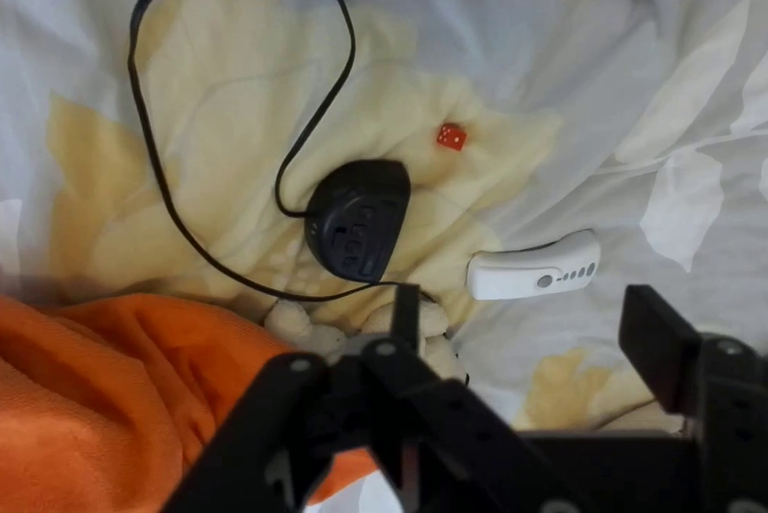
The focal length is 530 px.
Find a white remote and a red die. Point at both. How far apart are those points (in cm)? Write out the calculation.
White remote: pixel (532, 271), depth ≈ 48.5 cm
Red die: pixel (452, 136), depth ≈ 40.0 cm
Difference across the image ≈ 13.1 cm
Depth difference = 48.5 − 40.0 = 8.5 cm
Distance = √(difference across the image² + depth difference²) = √(13.1² + 8.5²) = 15.6 cm
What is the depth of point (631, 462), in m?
0.089
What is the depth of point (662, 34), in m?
0.397
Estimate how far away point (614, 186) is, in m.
0.486
